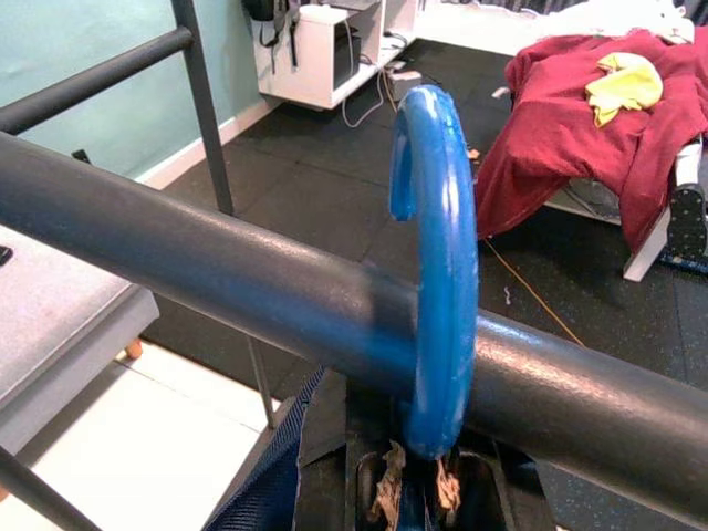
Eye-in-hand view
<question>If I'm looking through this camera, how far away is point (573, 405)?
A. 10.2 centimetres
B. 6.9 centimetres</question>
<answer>B</answer>
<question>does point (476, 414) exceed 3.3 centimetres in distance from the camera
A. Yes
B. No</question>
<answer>A</answer>
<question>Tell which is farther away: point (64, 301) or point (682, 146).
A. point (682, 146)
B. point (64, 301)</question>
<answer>A</answer>
